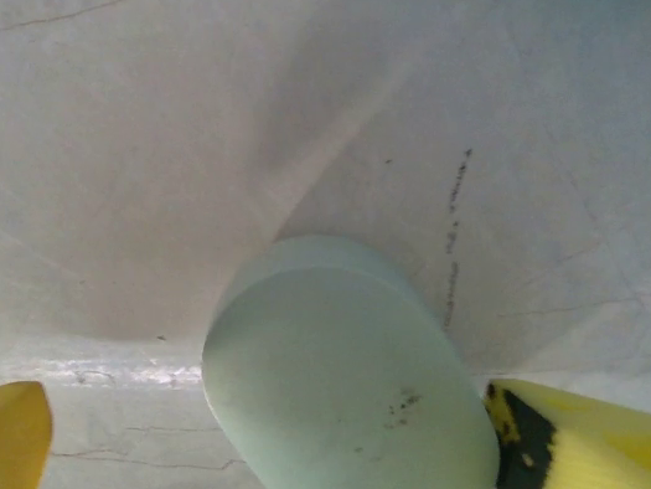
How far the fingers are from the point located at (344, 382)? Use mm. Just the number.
22
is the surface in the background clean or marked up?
It's marked up, with thin cracks and dark scuffs.
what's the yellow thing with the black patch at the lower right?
It looks like one of the gripper's fingertips.
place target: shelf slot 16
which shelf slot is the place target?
slot 16
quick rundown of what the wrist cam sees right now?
A pale green rounded object sits at the bottom centre, against a greyish surface with thin cracks and a dark broken streak. Yellow gripper tips show at the lower left and lower right, the right one with a black patch.
